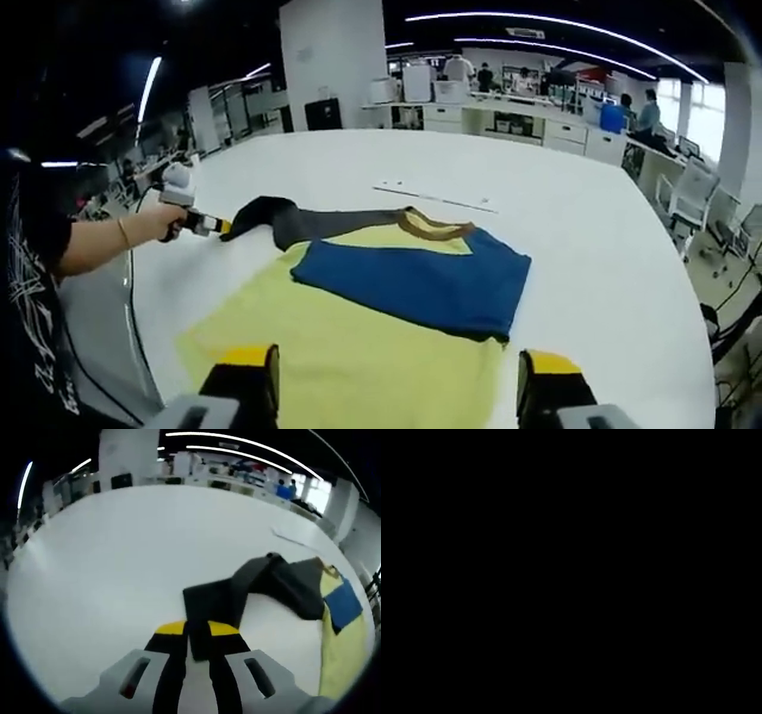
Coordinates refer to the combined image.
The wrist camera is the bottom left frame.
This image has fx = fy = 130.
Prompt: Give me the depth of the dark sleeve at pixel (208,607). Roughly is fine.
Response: 126 mm from the camera.

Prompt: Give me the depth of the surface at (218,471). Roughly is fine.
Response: 4232 mm from the camera.

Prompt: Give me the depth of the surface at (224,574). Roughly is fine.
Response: 181 mm from the camera.

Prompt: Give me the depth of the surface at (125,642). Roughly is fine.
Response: 100 mm from the camera.

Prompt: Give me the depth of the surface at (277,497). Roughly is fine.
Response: 1599 mm from the camera.

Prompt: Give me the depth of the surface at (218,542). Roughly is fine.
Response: 241 mm from the camera.

